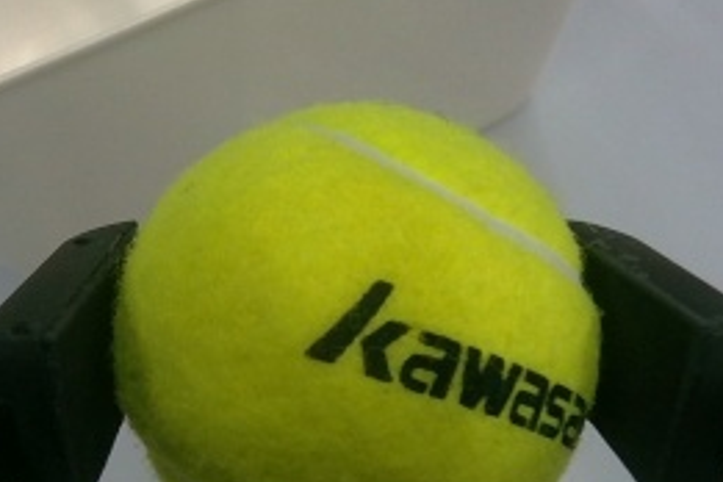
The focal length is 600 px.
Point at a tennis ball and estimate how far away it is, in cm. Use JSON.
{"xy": [355, 322], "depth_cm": 6.5}
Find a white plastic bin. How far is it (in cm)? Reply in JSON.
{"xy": [84, 56], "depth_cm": 13.5}
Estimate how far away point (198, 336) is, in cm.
6.9
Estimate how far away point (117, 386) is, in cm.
8.3
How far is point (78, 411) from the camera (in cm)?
7.4
